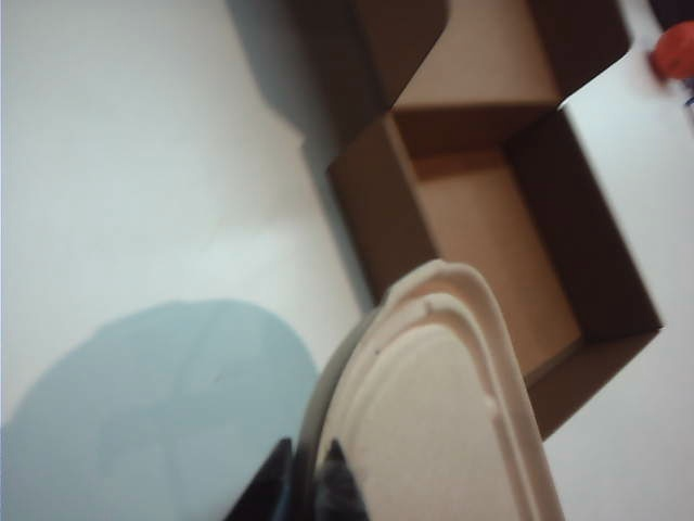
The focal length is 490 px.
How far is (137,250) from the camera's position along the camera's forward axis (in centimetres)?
22.4

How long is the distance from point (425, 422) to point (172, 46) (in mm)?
236

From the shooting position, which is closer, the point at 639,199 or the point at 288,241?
the point at 288,241

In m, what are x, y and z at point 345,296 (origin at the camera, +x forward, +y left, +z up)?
(0.287, 0.006, -0.021)

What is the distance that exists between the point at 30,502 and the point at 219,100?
205 millimetres

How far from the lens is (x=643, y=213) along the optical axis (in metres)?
0.59

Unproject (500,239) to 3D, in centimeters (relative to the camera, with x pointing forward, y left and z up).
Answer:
(39.1, -11.4, 1.8)

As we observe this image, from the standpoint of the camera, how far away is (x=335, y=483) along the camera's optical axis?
82 millimetres

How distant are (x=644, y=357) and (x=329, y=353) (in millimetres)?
370

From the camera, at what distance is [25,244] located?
0.651 feet

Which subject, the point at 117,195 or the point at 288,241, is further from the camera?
the point at 288,241

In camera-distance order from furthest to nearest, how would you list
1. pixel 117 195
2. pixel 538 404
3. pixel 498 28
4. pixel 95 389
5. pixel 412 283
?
pixel 498 28
pixel 538 404
pixel 117 195
pixel 95 389
pixel 412 283

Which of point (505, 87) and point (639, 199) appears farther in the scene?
point (639, 199)

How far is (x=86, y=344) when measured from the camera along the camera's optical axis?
0.661 ft

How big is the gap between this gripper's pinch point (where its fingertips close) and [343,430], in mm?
21

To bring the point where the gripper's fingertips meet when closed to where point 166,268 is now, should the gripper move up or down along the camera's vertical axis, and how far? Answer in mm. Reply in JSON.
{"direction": "up", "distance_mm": 35}

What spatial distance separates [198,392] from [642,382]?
42.4 cm

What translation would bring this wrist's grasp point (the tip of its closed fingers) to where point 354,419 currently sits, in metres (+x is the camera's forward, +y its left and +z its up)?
(0.024, -0.009, 0.000)

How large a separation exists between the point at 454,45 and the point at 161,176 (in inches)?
8.15

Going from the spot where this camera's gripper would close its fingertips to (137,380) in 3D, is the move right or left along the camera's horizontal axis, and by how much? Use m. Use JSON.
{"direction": "left", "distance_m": 0.083}

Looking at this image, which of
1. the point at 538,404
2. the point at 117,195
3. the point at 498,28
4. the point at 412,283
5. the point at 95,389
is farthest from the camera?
the point at 498,28

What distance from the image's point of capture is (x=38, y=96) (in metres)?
0.22

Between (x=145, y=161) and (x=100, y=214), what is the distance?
3.5 cm

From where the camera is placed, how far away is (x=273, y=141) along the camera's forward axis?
28.7 cm

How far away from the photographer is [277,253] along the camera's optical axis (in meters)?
0.27

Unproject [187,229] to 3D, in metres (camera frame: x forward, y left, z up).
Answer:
(0.241, 0.083, 0.016)

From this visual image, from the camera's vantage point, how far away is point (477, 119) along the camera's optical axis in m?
0.34
